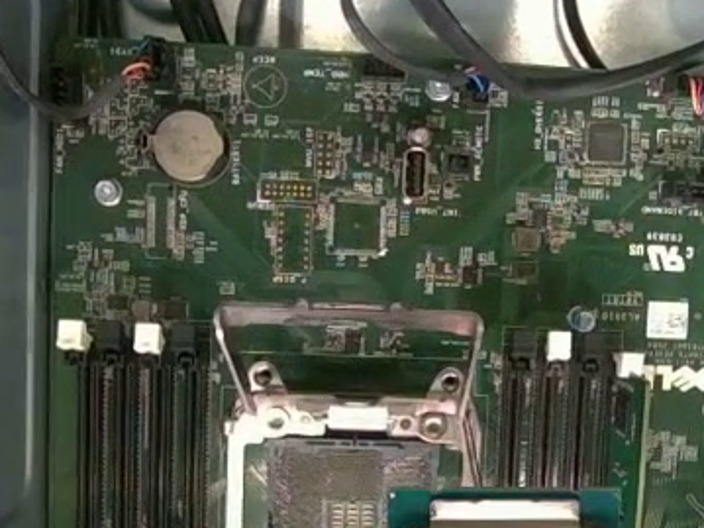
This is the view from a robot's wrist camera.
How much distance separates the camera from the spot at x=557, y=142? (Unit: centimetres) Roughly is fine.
Roughly 23 centimetres from the viewpoint.
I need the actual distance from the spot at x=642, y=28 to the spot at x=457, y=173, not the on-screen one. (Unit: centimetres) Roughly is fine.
Just about 8 centimetres.
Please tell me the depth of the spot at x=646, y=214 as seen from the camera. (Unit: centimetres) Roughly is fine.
About 23 centimetres from the camera.
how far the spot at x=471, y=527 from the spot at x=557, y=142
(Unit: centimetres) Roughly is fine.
About 14 centimetres.
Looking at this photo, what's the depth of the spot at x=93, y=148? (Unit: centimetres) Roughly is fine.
The camera is 24 centimetres from the spot at x=93, y=148.
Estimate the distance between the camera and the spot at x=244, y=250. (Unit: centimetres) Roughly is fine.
Around 24 centimetres.
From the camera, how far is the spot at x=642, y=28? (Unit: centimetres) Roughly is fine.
The spot at x=642, y=28 sits about 24 centimetres away.
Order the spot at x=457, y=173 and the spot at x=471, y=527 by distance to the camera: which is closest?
Pretty sure it's the spot at x=471, y=527.
